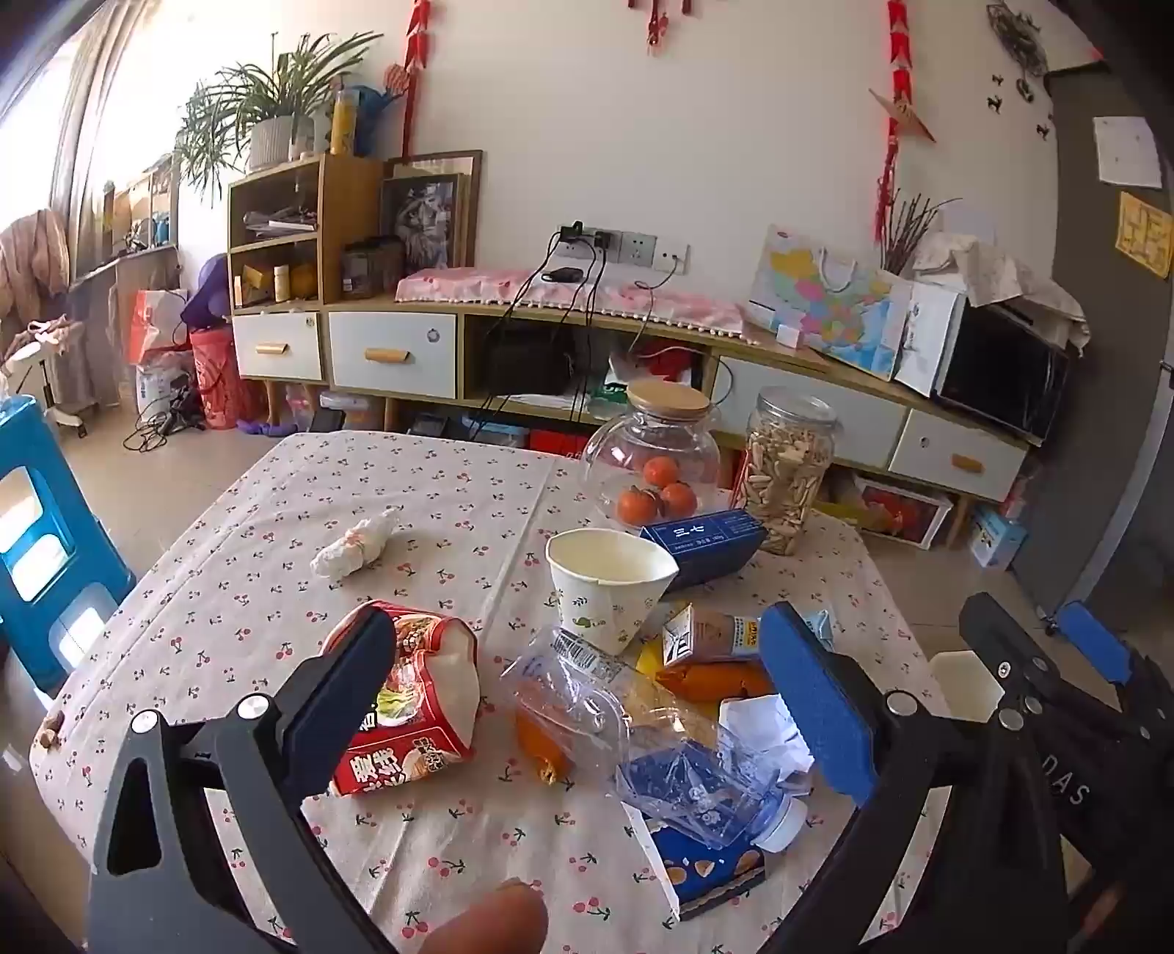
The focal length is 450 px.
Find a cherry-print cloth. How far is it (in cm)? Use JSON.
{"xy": [230, 607], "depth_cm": 28.7}
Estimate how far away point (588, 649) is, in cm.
23.2
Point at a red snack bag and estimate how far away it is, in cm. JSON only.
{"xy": [417, 726], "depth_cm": 20.2}
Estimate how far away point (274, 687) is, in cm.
23.9
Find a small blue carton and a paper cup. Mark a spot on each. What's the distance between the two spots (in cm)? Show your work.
Small blue carton: pixel (715, 544), depth ≈ 35.2 cm
Paper cup: pixel (601, 558), depth ≈ 30.7 cm
Difference across the image ≈ 9.5 cm
Depth difference = 35.2 - 30.7 = 4.5 cm
Straight-line distance = √(difference across the image² + depth difference²) = √(9.5² + 4.5²) = 10.5 cm
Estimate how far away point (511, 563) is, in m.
0.385
